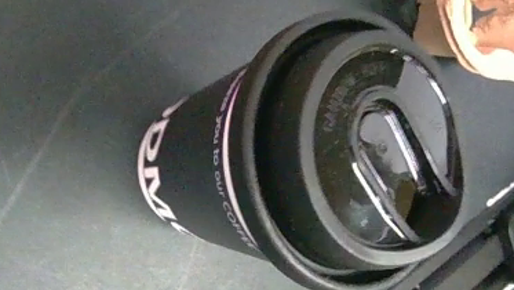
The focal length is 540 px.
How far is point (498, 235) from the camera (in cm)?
38.5
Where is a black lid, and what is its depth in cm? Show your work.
Position in the image: (358, 176)
Endpoints: (340, 33), (373, 268)
Size in pixels = sqrt((373 - 340)**2 + (268 - 33)**2) = 237 px
Real size ~ 6.9 cm
Distance from the camera = focal length * real size / size in pixels = 540 * 6.9 / 237 = 15.7 cm
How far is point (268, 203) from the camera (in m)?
0.157
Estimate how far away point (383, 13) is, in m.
0.344
